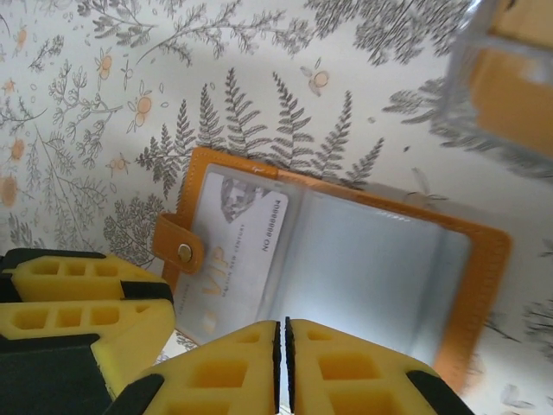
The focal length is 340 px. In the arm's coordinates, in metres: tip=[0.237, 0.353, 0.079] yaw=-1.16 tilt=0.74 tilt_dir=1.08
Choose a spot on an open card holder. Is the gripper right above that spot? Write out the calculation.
Open card holder: at (362, 259)
Where the gripper would land: (345, 305)
Error right in the image ≈ 0.008 m
Error up in the image ≈ 0.019 m
Image right, in the arm's axes = (cos(yaw), sin(yaw)) = (cos(-1.16), sin(-1.16)) = (0.399, -0.917)
Image up, in the arm's axes = (-sin(yaw), cos(yaw)) = (0.917, 0.399)
Move = error right × image right + error up × image up = 0.008 × (0.399, -0.917) + 0.019 × (0.917, 0.399) = (0.021, 0.000) m
New position = tip + move = (0.237, 0.353) + (0.021, 0.000) = (0.258, 0.353) m
Distance to move = √(0.021² + 0.000²) = 0.021 m
Lined up (within 0.02 m)? 0.021 ≥ 0.02, so no
